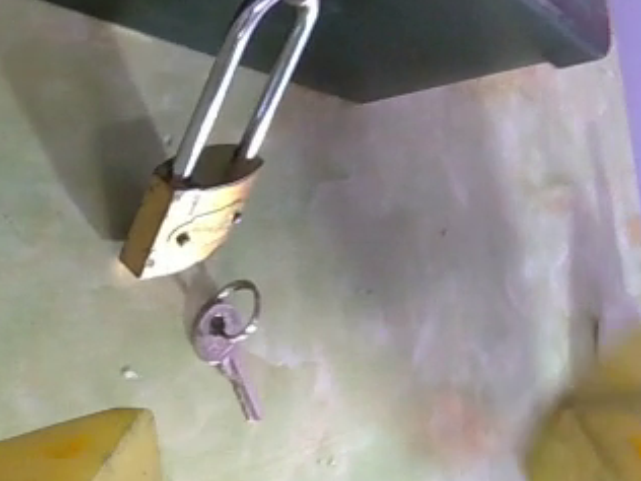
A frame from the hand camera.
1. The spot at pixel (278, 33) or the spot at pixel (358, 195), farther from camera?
The spot at pixel (358, 195) is farther.
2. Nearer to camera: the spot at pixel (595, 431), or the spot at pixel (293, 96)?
Pretty sure it's the spot at pixel (595, 431).
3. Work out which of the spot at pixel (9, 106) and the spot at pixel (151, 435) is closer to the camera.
The spot at pixel (151, 435) is nearer.
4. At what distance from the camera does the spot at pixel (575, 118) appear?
I'd estimate 19.1 inches.
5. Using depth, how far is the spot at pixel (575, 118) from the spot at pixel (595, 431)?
It comes to 17.0 inches.
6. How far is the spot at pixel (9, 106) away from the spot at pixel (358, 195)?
About 5.1 inches, straight-line.
